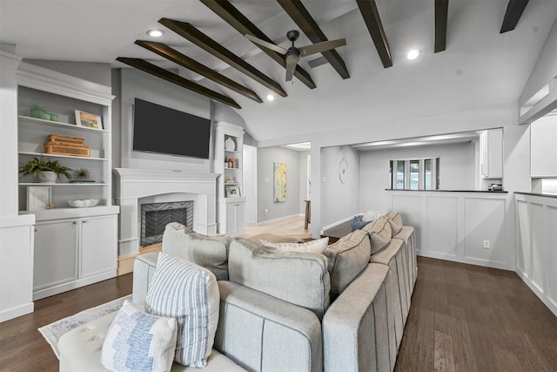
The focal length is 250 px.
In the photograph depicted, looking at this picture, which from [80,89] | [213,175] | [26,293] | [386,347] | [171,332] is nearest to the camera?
[171,332]

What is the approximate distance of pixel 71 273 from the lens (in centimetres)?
277

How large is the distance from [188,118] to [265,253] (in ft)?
12.2

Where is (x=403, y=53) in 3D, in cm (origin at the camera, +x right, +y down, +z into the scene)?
(165, -175, 324)

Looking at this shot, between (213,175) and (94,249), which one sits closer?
(94,249)

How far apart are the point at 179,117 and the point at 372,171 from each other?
19.4 feet

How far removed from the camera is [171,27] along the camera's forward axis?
2473mm

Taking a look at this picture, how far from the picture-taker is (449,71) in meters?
3.33

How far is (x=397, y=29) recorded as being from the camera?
296 centimetres

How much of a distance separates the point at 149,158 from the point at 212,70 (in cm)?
171

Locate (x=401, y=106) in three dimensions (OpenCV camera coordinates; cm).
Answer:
(203, -131, 404)

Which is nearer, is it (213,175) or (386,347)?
(386,347)

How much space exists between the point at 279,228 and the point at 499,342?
190 inches

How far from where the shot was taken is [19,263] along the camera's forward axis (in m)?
2.21

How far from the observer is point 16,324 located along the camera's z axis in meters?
2.10

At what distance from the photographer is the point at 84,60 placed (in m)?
2.93

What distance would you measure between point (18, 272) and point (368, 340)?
2.98 meters

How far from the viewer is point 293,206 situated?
834cm

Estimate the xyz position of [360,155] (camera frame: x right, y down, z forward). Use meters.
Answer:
(2.68, -0.99, 7.98)

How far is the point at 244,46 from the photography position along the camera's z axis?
3143mm

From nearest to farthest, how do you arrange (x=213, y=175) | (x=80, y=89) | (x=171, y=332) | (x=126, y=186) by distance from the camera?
(x=171, y=332) < (x=80, y=89) < (x=126, y=186) < (x=213, y=175)

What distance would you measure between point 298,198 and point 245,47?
595cm

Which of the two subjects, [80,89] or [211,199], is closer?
[80,89]
